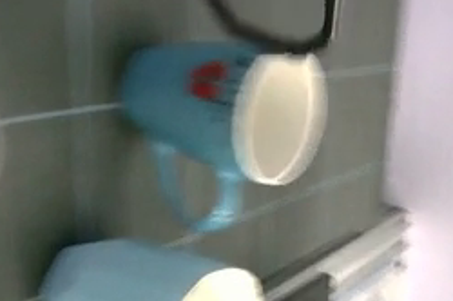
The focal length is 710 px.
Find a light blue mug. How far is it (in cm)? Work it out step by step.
Position in the image: (238, 109)
Endpoints: (222, 44), (222, 227)
Size in pixels = 227 - 44 = 183 px
Actual size ≈ 10.6 cm
Distance from the camera = focal length × actual size / size in pixels = 710 × 10.6 / 183 = 41.1 cm
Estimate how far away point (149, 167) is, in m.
0.482
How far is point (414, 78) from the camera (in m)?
0.844
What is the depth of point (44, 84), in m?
0.392
